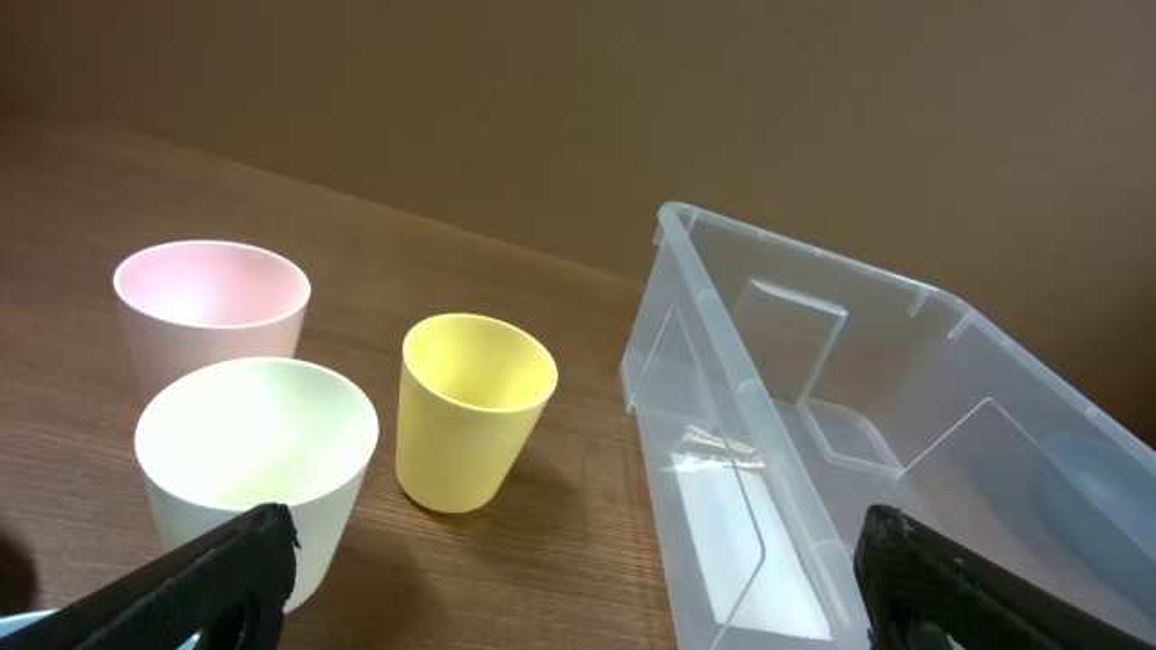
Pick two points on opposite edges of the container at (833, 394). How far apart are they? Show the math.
Real span ≈ 28.8 cm
Edge pixels: (638, 426), (1120, 426)
Span in the image = 1120 − 638 = 482 px
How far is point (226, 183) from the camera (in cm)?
52.9
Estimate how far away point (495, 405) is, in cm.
33.1
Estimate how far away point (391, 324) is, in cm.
43.0
